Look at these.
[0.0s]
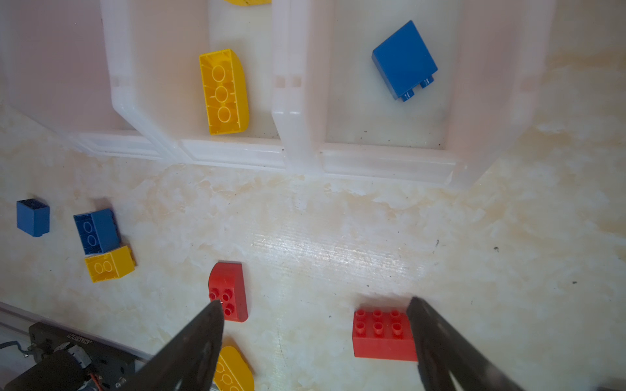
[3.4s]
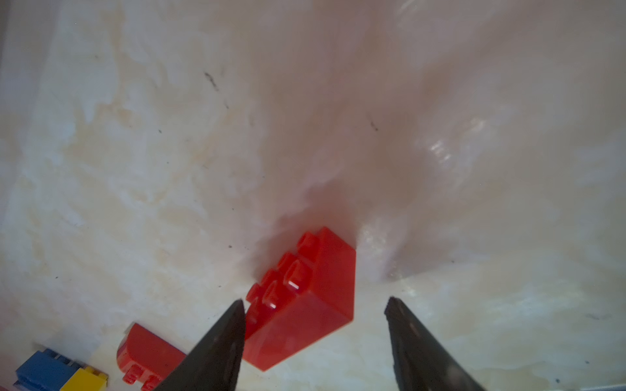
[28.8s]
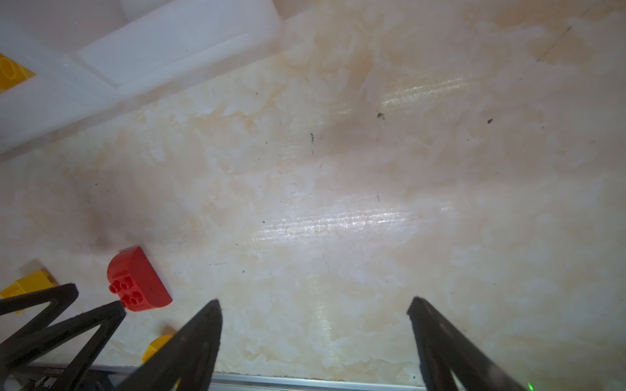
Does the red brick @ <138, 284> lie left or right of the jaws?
left
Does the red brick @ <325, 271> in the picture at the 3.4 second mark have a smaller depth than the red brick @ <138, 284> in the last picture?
yes
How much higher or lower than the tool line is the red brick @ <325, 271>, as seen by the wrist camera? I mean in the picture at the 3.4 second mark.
up: 2.6 centimetres
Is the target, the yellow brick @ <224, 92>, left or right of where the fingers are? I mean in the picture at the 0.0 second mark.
left
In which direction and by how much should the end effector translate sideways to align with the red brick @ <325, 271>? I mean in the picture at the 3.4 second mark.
right: 0.5 centimetres
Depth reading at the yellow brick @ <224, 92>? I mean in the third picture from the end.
around 19.3 centimetres
